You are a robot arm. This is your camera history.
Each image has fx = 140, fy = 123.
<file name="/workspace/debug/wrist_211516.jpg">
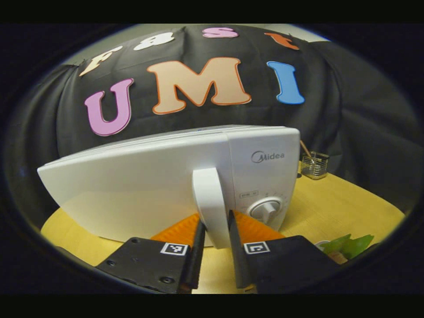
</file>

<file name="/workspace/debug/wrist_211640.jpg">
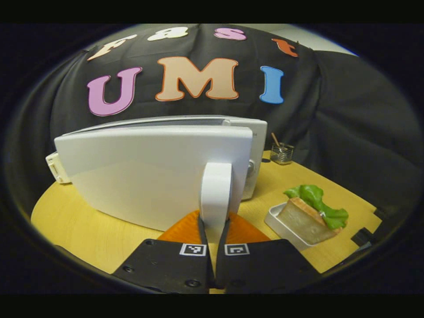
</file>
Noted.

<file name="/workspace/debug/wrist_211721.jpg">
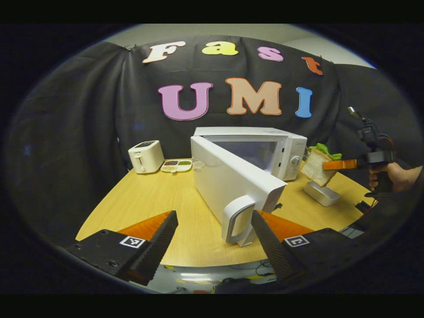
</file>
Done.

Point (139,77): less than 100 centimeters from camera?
Yes

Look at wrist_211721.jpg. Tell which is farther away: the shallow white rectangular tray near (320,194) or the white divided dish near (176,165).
white divided dish

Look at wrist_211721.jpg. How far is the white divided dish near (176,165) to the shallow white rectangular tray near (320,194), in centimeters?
67.9

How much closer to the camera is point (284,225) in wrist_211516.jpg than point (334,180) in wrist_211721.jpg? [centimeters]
29.1

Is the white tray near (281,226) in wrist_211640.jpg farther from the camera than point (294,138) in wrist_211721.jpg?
No

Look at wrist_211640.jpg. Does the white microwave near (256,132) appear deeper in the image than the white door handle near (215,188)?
Yes

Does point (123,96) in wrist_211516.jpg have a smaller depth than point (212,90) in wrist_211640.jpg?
Yes

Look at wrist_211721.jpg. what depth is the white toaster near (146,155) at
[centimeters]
61.3

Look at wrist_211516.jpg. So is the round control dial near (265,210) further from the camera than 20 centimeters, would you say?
No

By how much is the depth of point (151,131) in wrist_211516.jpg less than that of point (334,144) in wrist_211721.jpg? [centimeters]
25.2

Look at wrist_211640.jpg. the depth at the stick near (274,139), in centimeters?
61.8

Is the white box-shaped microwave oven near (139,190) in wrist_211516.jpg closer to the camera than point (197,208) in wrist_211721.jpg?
Yes

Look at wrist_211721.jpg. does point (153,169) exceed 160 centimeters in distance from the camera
No

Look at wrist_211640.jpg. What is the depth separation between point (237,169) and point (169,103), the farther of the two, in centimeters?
40.0

